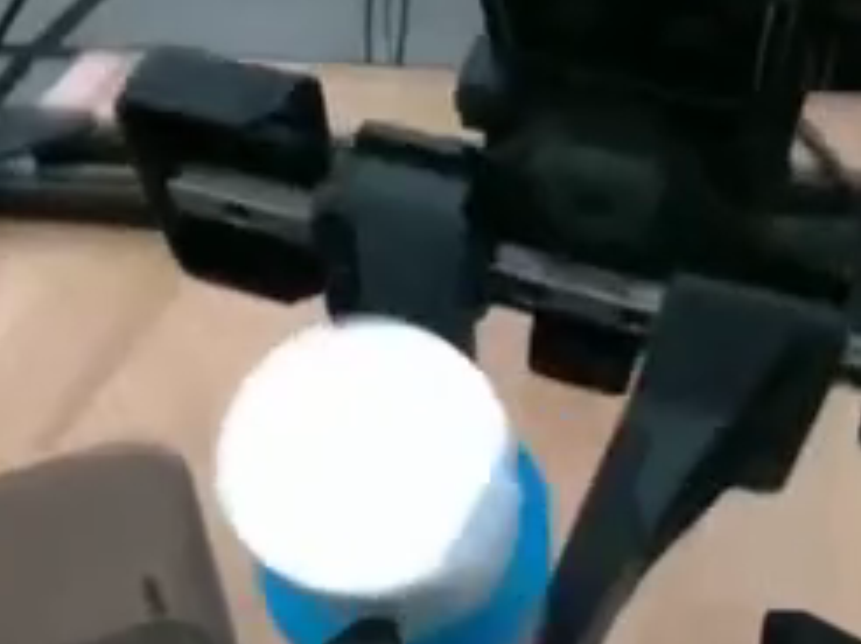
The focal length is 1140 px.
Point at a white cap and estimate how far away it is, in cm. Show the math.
Position in the image: (365, 456)
Edge pixels: (316, 589), (439, 341)
Size in pixels = √((439 − 316)² + (589 − 341)²) = 277 px
Actual size ≈ 2.6 cm
Distance from the camera = focal length × actual size ÷ size in pixels = 1140 × 2.6 ÷ 277 = 10.7 cm
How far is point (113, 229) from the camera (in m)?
0.585
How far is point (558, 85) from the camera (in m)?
0.198
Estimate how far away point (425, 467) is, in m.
0.104
